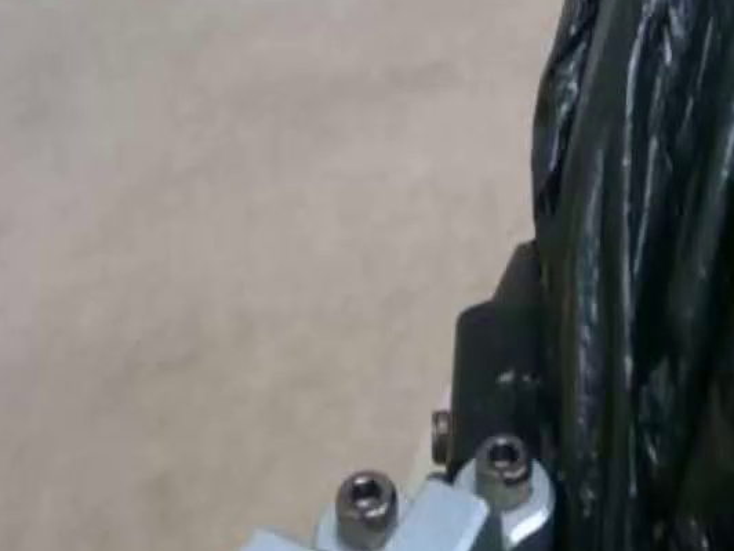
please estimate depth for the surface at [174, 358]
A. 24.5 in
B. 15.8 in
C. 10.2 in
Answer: A.
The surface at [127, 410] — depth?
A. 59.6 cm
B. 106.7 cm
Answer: A.
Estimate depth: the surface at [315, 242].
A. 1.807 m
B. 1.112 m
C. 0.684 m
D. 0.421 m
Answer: C.
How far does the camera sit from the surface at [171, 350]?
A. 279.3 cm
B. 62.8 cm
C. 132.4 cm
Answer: B.
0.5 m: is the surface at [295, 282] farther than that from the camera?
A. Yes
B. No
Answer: A.
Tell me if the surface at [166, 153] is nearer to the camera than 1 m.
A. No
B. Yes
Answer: B.
